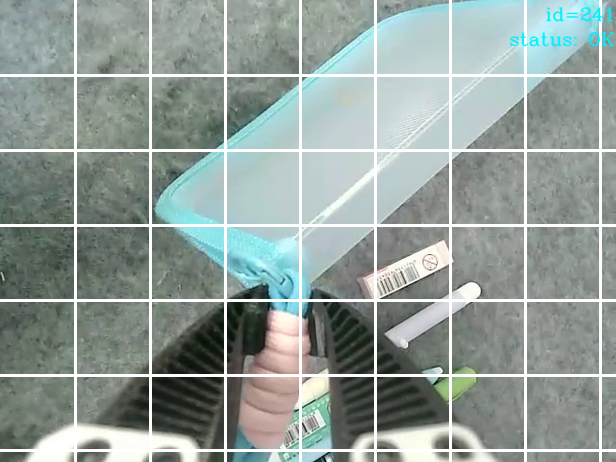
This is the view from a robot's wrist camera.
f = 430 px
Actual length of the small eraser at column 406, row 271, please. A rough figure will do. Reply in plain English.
6 centimeters end to end.
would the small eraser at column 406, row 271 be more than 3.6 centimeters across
No.
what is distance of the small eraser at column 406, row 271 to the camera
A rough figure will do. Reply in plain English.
That's 27 centimeters.
